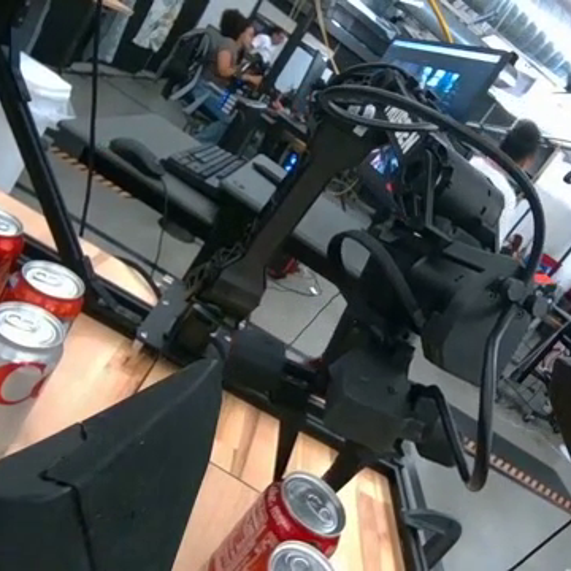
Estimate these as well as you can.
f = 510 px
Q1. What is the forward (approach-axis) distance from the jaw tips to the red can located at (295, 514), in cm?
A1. approximately 17.2 centimeters

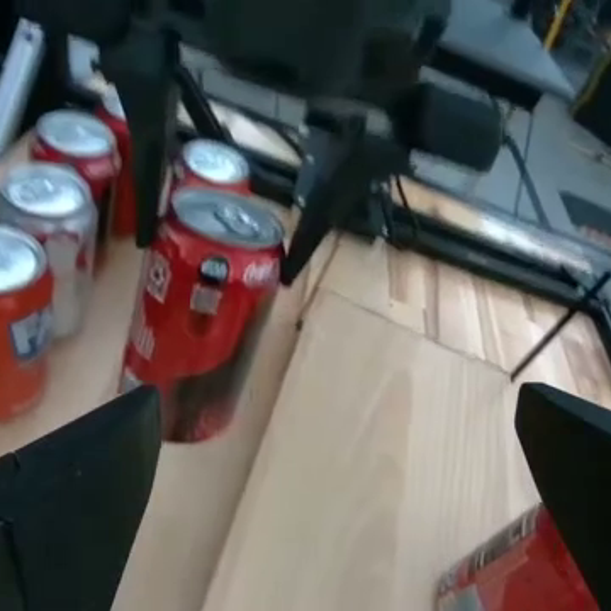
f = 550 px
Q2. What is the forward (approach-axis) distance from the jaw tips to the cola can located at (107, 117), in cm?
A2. approximately 38.8 centimeters

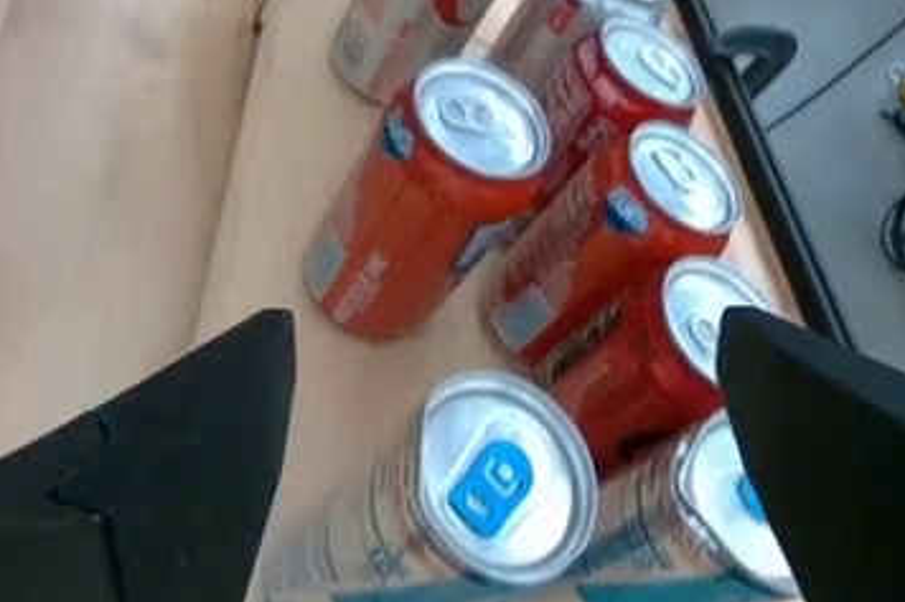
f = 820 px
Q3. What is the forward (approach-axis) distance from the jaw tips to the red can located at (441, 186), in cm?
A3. approximately 17.3 centimeters

